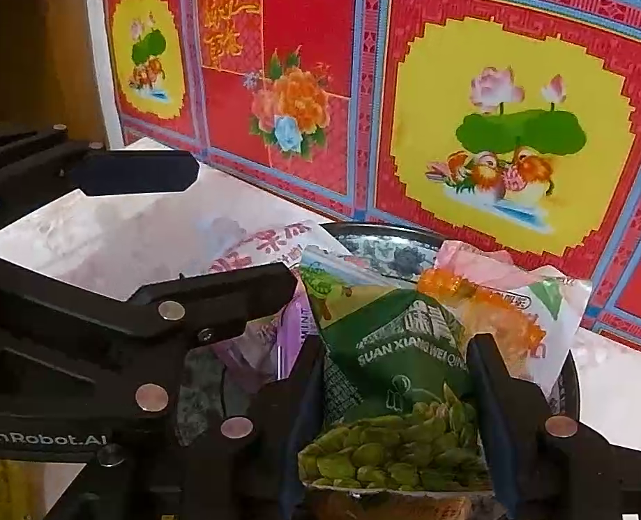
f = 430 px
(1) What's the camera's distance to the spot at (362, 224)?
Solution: about 9.1in
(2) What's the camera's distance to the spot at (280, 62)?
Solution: about 9.0in
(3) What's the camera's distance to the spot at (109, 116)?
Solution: about 16.0in
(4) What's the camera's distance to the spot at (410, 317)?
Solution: about 3.8in
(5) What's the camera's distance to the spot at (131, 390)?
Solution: about 3.1in
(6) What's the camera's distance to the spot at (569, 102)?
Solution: about 5.7in
